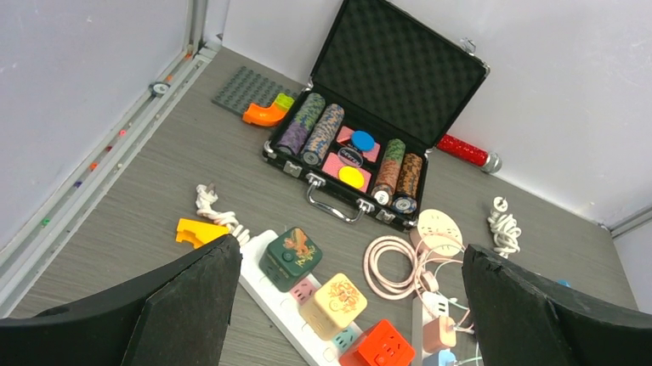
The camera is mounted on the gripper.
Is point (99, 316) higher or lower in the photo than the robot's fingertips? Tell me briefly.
In the photo, point (99, 316) appears lower than the robot's fingertips.
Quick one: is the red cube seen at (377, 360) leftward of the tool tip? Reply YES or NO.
NO
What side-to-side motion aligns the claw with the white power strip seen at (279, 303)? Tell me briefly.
I'd say 4.0 inches left.
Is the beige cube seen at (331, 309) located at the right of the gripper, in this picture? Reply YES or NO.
NO
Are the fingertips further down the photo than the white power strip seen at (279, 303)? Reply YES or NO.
NO.
